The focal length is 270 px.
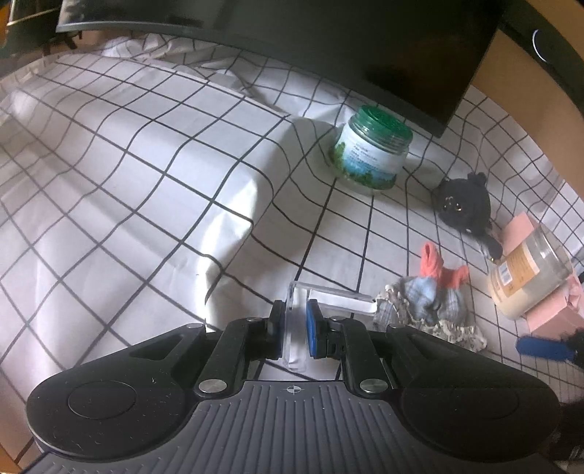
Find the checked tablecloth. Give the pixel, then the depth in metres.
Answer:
[146,153], 0.192 metres

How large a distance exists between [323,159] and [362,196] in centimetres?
6.0

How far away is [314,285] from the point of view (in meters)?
0.17

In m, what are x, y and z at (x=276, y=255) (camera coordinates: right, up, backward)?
(-0.012, -0.011, -0.198)

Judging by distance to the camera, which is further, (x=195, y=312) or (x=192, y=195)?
(x=192, y=195)

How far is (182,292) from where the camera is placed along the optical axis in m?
0.15

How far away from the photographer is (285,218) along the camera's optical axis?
0.22 m

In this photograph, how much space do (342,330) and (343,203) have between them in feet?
0.62

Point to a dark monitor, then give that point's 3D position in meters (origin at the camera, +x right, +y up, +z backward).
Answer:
(365, 47), at (0.080, 0.214, -0.238)

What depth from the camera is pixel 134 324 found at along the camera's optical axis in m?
0.13

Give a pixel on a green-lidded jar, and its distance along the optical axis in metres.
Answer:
(372, 153), 0.249 metres

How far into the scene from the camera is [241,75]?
35.4 centimetres

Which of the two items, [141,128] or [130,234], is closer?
[130,234]

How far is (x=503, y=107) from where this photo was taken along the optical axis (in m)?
0.32

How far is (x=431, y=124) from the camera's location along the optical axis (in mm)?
266

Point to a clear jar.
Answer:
[529,273]

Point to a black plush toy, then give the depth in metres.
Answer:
(463,204), 0.280 metres

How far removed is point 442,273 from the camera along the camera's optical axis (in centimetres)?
20.9

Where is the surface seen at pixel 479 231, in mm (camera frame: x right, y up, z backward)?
(247, 12, -299)

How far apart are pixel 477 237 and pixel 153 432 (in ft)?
1.33

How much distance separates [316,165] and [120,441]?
28.4 centimetres

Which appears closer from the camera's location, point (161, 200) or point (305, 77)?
point (161, 200)

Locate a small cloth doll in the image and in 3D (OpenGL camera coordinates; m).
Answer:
(434, 295), at (0.110, -0.043, -0.189)
